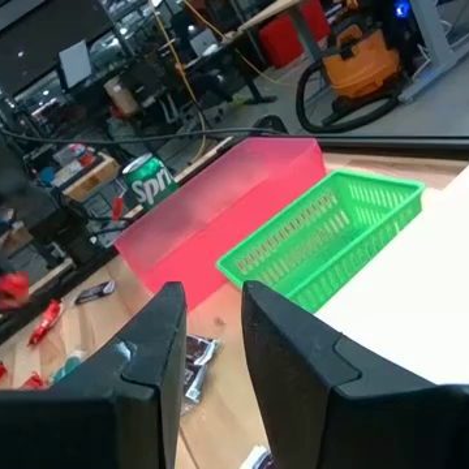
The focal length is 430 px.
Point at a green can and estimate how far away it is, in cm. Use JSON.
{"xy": [151, 184], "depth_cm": 63.5}
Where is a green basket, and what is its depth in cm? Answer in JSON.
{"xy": [305, 253], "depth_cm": 40.8}
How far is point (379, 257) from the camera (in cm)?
23.7
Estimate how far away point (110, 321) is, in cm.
55.7
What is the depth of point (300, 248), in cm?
40.7
